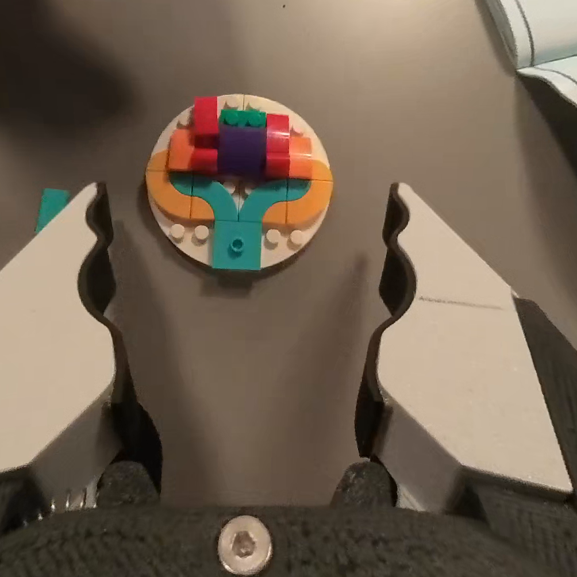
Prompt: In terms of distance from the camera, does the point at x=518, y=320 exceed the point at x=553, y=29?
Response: no

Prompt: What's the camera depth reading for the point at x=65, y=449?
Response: about 66 millimeters

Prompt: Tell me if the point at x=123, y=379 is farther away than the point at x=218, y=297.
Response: no

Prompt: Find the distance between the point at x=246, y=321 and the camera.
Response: about 156 millimeters

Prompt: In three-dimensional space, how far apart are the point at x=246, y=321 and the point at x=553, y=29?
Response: about 161 millimeters

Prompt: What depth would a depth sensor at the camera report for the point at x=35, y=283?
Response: about 89 millimeters

